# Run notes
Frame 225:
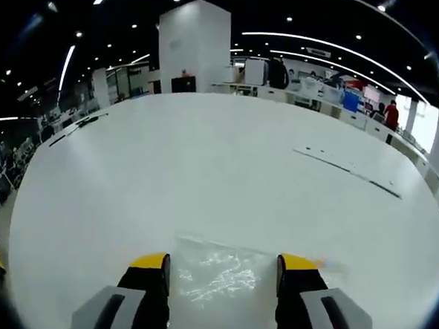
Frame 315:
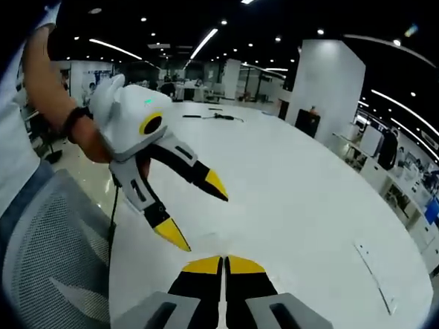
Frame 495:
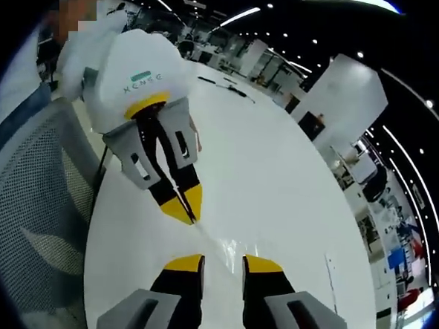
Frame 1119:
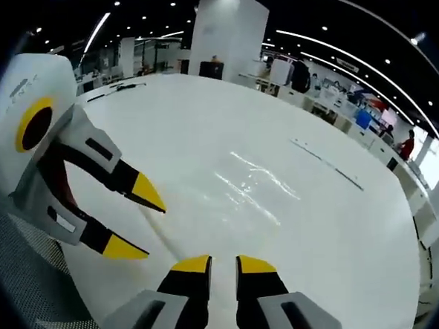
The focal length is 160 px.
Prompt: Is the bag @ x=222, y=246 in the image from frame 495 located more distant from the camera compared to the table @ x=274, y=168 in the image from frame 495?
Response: nope

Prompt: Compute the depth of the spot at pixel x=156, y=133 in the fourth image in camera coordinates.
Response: approximately 365 mm

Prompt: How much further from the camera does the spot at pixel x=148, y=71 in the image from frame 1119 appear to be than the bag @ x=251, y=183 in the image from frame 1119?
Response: approximately 4178 mm

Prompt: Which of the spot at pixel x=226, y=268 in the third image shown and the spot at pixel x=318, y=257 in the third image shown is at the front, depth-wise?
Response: the spot at pixel x=226, y=268 in the third image shown

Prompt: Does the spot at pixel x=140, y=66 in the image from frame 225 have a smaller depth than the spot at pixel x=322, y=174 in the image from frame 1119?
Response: nope

